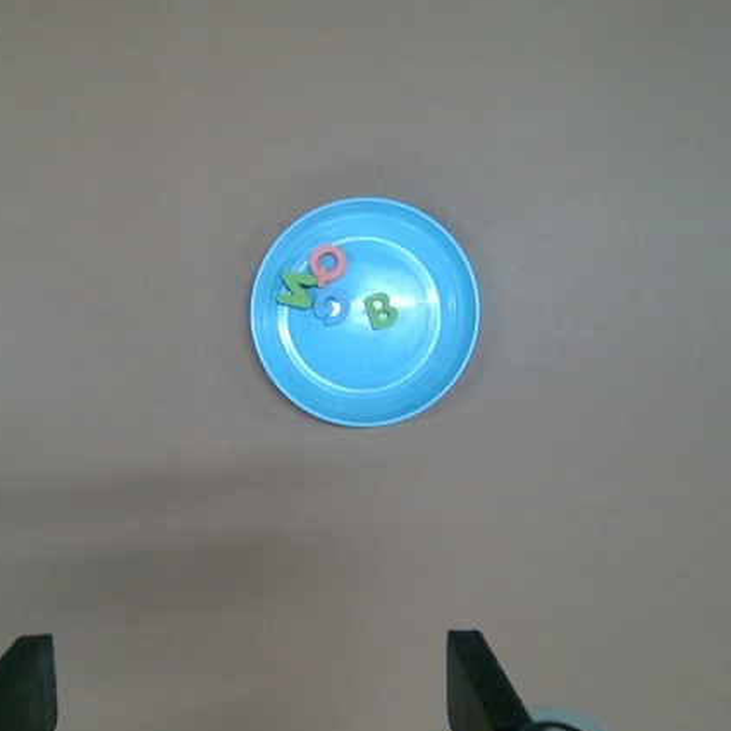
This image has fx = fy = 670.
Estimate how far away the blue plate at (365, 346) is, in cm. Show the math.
Physical size ≈ 19.7 cm
Opposite edges: (251, 312), (479, 312)
Size in pixels = 479 - 251 = 228 px
Depth = focal length · physical size / size in pixels = 670 · 19.7 / 228 = 57.9 cm
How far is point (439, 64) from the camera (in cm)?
58.5
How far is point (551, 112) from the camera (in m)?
0.58
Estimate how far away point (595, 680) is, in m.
0.60
